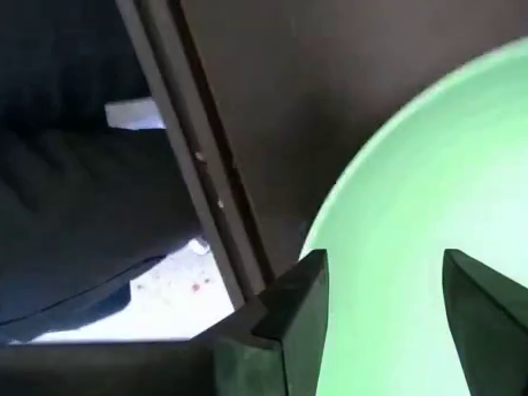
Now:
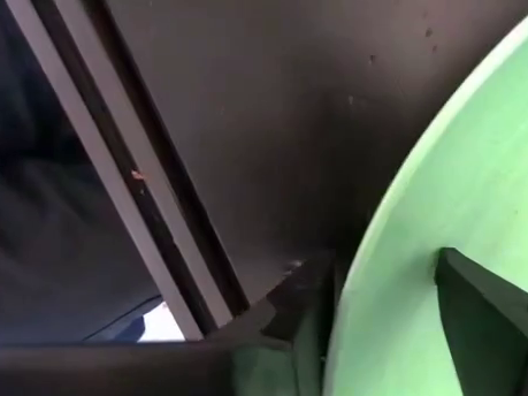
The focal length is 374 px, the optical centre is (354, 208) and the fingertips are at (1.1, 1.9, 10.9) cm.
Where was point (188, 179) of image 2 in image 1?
[235, 166]
